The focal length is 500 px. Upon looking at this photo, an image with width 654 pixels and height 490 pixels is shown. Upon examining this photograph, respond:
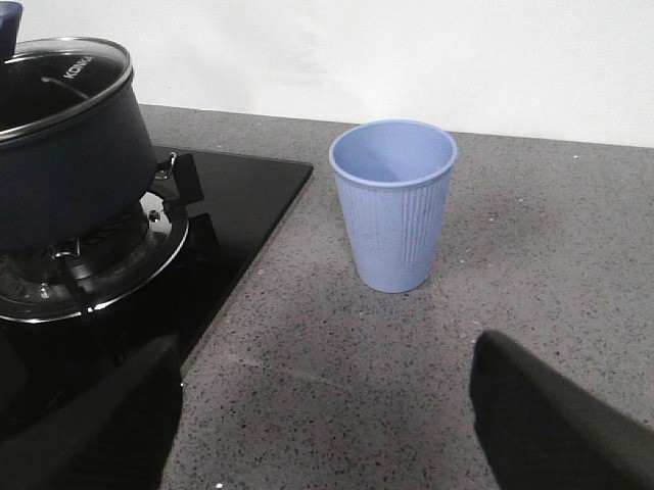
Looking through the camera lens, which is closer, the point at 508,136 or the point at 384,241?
the point at 384,241

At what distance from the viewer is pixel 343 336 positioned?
1.134 feet

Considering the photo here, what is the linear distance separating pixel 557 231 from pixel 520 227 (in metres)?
0.028

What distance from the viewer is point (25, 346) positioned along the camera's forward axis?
0.353m

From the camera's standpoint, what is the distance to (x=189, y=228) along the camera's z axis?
44.3 centimetres

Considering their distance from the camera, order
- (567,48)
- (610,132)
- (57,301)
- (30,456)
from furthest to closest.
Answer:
(610,132) → (567,48) → (57,301) → (30,456)

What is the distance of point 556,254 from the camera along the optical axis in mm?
391

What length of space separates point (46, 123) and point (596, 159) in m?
0.459

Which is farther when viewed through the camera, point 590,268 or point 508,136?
point 508,136

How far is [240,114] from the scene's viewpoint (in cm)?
62.8

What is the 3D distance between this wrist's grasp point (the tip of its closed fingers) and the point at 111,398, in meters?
0.050

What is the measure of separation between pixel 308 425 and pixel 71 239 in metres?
0.204

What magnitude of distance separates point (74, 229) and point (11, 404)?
117 mm

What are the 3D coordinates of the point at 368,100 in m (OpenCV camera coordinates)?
(0.043, -0.154, 0.576)

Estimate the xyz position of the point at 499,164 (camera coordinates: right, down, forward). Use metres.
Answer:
(0.164, -0.068, 0.490)

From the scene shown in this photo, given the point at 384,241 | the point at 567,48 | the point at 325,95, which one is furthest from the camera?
the point at 325,95

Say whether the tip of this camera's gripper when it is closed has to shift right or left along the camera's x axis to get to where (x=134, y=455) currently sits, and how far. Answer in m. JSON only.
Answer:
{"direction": "left", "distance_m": 0.035}

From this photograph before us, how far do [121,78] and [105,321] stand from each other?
17.3cm

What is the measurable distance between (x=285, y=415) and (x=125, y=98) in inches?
9.36

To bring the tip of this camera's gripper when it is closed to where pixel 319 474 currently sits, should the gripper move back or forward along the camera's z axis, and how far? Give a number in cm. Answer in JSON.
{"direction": "forward", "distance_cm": 15.7}

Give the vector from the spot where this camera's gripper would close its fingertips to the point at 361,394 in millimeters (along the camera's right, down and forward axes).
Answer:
(18, 67, 193)

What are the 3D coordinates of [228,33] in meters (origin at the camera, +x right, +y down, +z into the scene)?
(-0.117, -0.230, 0.575)

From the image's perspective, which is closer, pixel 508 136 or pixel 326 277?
pixel 326 277

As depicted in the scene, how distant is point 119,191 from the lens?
35.7 centimetres

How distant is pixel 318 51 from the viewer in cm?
55.7

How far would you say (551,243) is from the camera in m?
0.403

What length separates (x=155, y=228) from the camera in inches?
17.07
